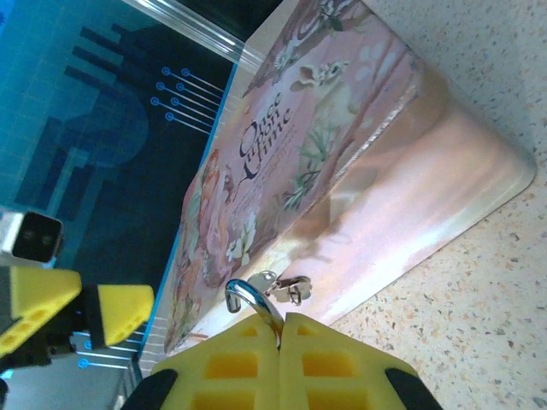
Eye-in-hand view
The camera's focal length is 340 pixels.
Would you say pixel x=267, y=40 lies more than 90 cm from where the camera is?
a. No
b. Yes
a
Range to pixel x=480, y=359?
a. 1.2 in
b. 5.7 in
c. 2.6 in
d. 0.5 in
b
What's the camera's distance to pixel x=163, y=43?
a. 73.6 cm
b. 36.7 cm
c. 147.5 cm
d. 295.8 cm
a
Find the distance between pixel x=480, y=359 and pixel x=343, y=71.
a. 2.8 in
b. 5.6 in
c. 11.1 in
b
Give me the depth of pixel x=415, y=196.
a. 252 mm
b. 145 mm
b
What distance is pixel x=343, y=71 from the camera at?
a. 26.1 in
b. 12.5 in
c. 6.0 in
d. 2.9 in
c
